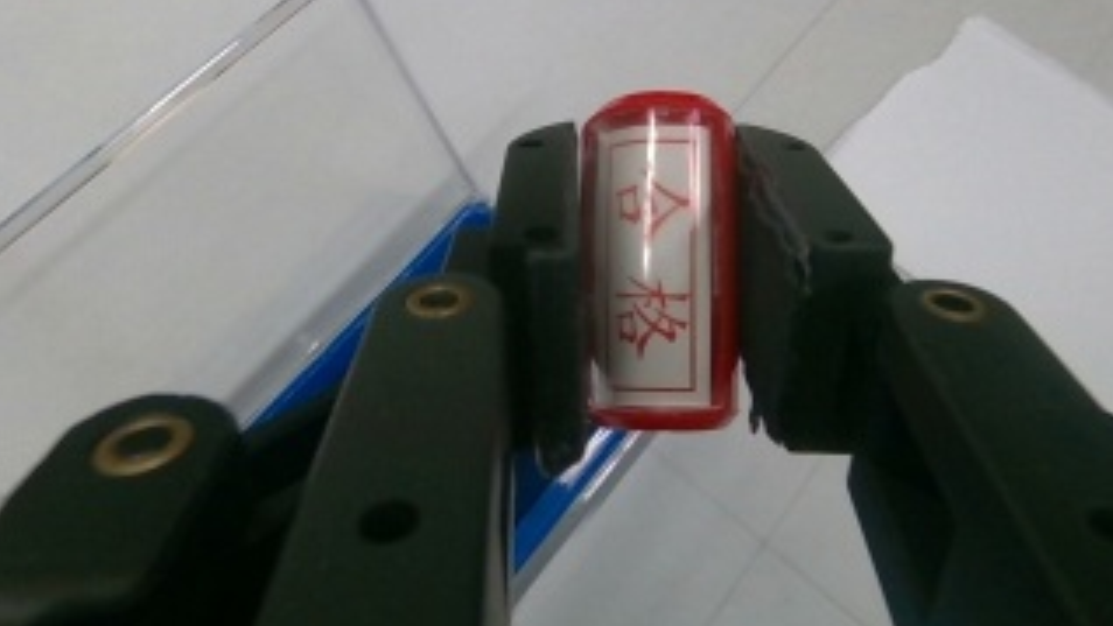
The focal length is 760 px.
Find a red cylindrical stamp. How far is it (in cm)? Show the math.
Pixel: (659, 134)
Edges: (656, 92), (663, 428)
Size in the image = √((663 − 656)² + (428 − 92)²) = 336 px
Physical size ≈ 4.4 cm
Distance = focal length × physical size / size in the image = 760 × 4.4 / 336 = 10.0 cm
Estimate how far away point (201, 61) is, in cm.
27.0
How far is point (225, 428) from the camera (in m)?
0.06
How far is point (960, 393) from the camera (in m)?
0.07
